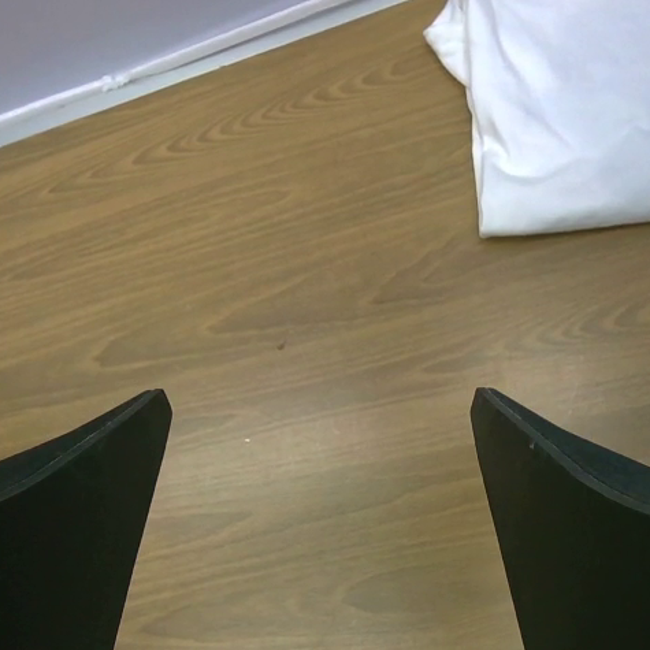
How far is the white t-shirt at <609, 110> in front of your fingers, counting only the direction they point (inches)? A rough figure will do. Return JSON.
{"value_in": 10}
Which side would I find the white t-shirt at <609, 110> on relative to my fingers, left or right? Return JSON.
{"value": "right"}
